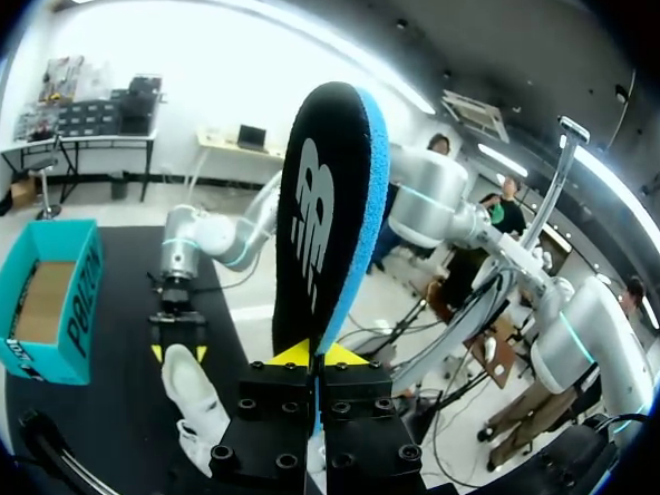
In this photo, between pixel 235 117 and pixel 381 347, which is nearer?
pixel 381 347

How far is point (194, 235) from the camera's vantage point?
0.505 metres

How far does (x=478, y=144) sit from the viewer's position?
391.2 centimetres

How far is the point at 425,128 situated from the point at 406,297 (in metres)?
3.605

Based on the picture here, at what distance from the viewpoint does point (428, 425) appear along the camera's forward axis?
2.574 ft

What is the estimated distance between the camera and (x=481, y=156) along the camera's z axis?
14.642 ft

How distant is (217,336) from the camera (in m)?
0.510

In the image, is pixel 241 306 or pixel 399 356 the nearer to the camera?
pixel 241 306

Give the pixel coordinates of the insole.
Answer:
(326, 211)

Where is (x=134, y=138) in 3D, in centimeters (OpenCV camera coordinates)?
(-192.3, -109.1, 153.8)

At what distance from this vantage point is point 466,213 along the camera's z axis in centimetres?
53.1

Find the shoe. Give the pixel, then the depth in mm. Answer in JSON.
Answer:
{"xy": [196, 405], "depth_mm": 274}

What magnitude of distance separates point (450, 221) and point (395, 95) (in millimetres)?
4030

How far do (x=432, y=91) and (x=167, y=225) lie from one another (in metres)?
4.297

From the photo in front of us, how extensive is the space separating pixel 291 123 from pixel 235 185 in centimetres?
118.1

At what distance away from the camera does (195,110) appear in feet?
6.927

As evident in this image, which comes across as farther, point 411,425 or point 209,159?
point 209,159

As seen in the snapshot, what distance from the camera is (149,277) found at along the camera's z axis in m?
0.535

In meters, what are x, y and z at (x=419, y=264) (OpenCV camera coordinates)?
(1.405, 0.267, 3.498)
